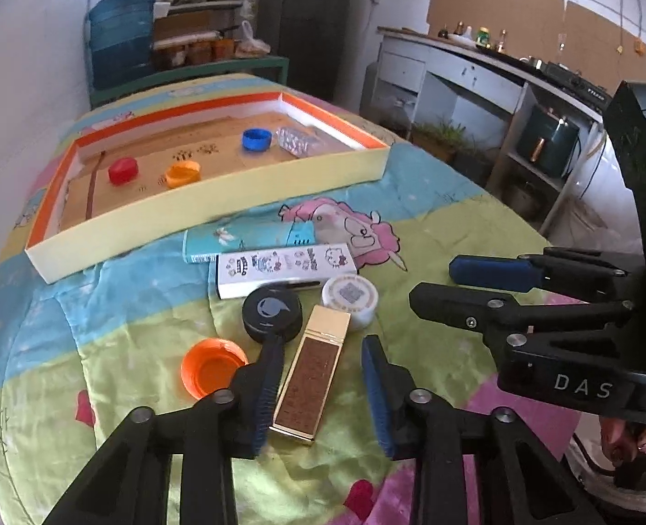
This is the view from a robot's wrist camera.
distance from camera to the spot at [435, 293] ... 13 cm
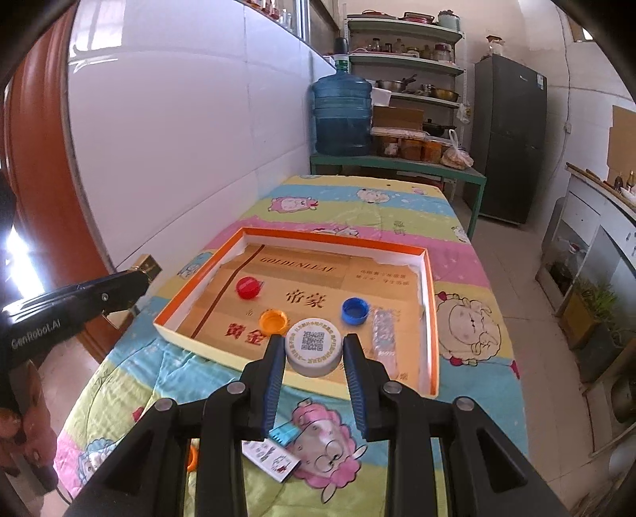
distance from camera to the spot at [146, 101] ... 22 cm
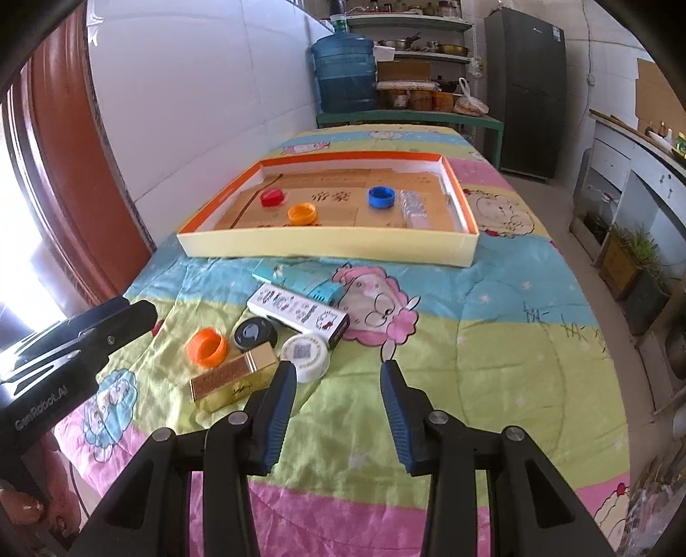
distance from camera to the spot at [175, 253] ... 28 cm
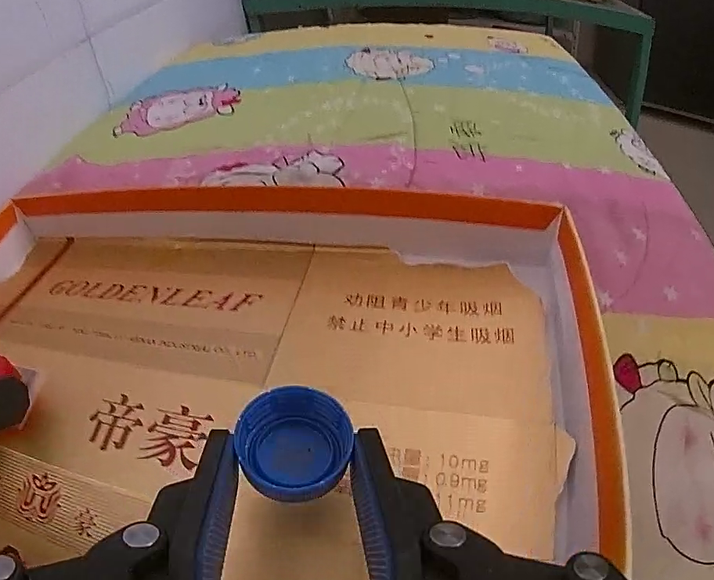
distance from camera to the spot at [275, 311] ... 20 cm
